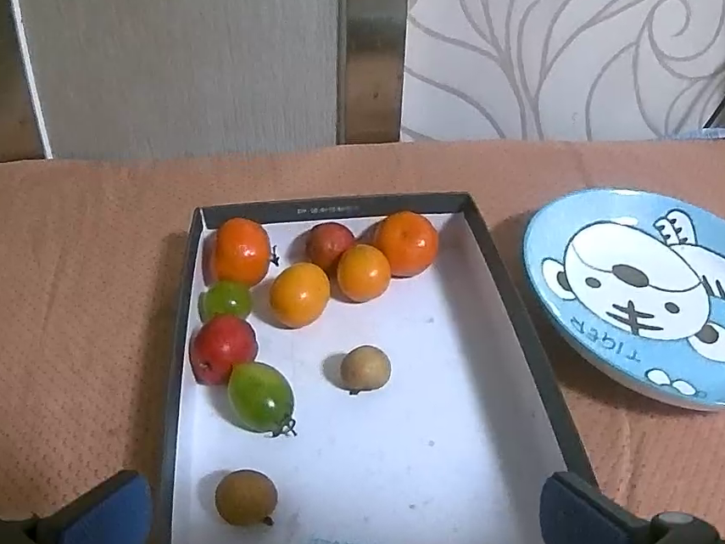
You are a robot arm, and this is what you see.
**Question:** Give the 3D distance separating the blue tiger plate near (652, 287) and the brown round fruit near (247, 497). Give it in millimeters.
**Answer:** about 299 millimeters

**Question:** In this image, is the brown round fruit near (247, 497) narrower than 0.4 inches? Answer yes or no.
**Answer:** no

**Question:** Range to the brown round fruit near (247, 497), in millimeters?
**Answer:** about 263 millimeters

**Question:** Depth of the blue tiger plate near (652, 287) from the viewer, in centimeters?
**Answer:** about 39.4 centimeters

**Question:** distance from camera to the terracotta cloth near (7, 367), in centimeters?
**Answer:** about 33.7 centimeters

